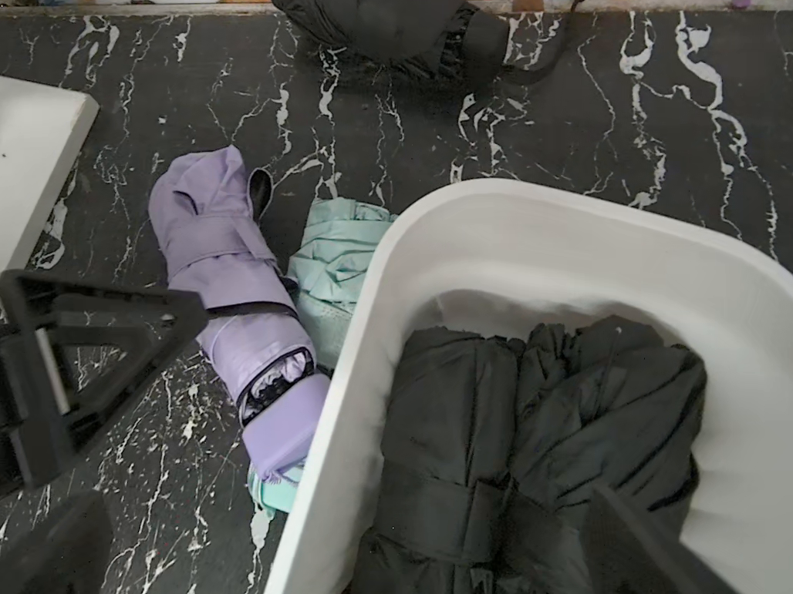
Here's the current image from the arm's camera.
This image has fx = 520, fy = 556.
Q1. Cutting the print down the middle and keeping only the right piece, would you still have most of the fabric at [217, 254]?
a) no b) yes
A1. a

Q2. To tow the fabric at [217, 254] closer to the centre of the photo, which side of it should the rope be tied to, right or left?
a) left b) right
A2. b

